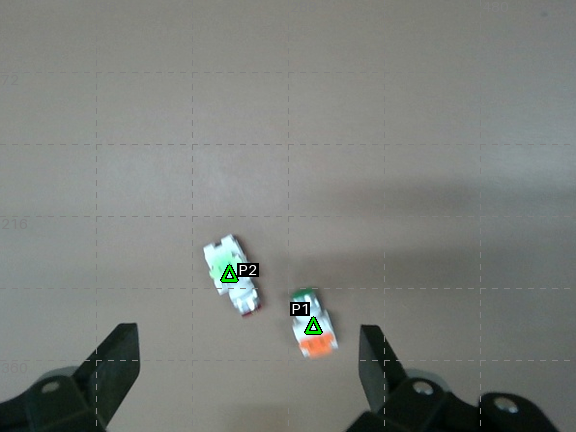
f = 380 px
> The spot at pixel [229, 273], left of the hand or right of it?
Pretty sure it's left.
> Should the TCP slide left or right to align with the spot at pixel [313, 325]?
Right, that's it.
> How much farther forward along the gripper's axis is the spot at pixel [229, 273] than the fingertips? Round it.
Looks like 23 cm.
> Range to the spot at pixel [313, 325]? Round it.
Maybe 38 cm.
